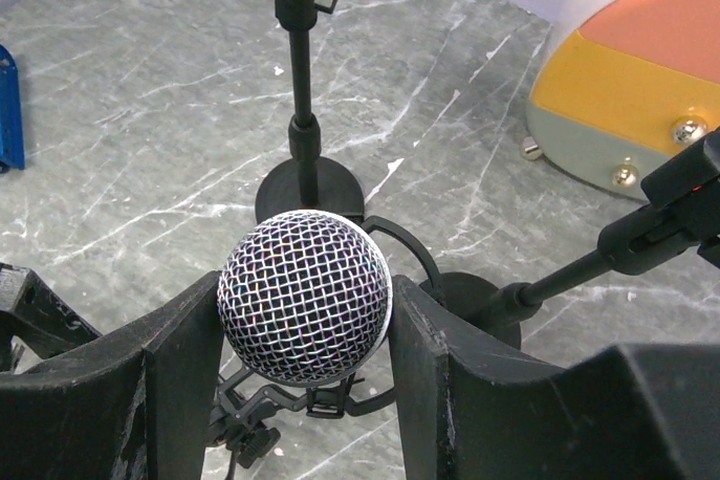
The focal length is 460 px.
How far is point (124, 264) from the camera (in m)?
0.44
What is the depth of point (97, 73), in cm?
52.6
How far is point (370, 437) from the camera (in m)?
0.39
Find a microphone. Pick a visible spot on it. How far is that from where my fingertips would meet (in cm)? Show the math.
Where the fingertips would meet: at (309, 283), depth: about 14.9 cm
Microphone: at (304, 291), depth: about 12.2 cm
Forward = object depth - fingertip depth = 12.2 - 14.9 = -2.7 cm
Right of the fingertips: about 0.0 cm
Down from the fingertips: about -0.1 cm
Distance = sqrt(forward^2 + right^2 + down^2) = sqrt((-2.7)^2 + 0.0^2 + (-0.1)^2) = 2.7 cm
